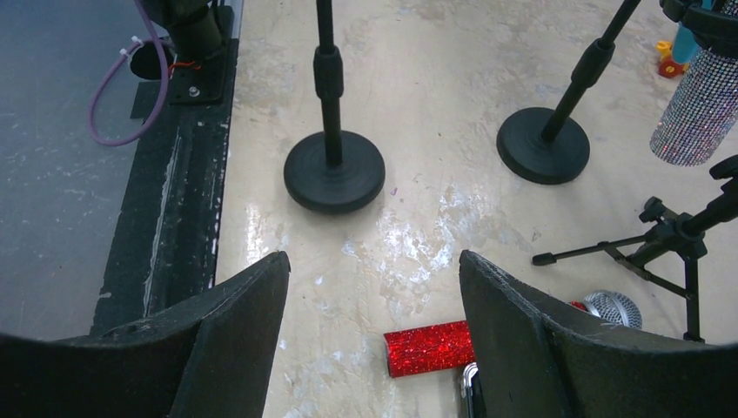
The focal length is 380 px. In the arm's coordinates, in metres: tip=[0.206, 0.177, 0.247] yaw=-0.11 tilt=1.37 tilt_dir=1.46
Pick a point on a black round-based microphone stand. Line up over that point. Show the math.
Black round-based microphone stand: at (334, 165)
Spot straight below the gripper: (373, 376)
Offset right in the picture ≈ -0.042 m
Offset up in the picture ≈ 0.200 m
Picture right, in the arm's axes = (cos(yaw), sin(yaw)) = (cos(-0.11), sin(-0.11)) = (0.994, -0.110)
Picture up, in the arm's axes = (-sin(yaw), cos(yaw)) = (0.110, 0.994)
Move = offset right · picture right + offset up · picture up = -0.042 · (0.994, -0.110) + 0.200 · (0.110, 0.994) = (-0.020, 0.203) m
Target = tip + move = (0.206, 0.177) + (-0.020, 0.203) = (0.186, 0.380) m
Distance to move = √((-0.020)² + 0.203²) = 0.204 m
Lined up to begin with (within 0.02 m)? 0.204 ≥ 0.02, so no
